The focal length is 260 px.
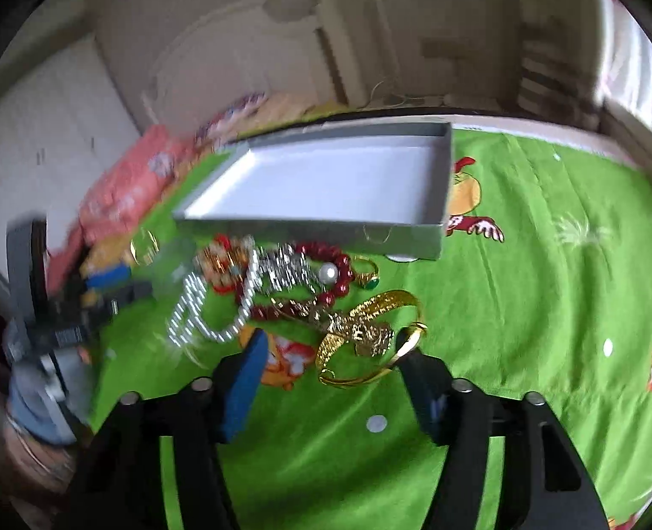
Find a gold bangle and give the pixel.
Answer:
[367,337]

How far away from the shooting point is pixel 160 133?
3.317ft

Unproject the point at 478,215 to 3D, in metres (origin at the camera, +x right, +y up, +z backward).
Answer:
(0.119, 0.040, -0.179)

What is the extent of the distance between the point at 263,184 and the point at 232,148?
244 millimetres

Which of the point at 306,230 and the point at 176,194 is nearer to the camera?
the point at 306,230

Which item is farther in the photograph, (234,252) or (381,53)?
(381,53)

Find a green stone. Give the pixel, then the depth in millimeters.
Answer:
(367, 273), 165 millimeters

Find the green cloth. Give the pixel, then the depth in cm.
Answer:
(541, 286), 12.4 cm

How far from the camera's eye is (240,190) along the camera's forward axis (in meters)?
0.32

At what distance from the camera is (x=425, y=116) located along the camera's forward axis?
1.074 ft

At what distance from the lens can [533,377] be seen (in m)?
0.10

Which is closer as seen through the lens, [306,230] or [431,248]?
[431,248]

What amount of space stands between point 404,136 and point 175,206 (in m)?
0.35

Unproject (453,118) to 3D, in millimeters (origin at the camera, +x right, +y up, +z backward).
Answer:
(182, 211, -303)

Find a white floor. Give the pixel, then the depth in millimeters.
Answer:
(329,184), 259 millimeters

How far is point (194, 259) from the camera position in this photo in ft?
0.73

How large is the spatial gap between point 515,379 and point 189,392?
145 mm

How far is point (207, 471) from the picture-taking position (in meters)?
0.04

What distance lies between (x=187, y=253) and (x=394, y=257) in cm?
21.4

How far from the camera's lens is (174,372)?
0.17 m

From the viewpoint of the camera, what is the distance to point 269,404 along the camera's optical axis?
13.5 centimetres
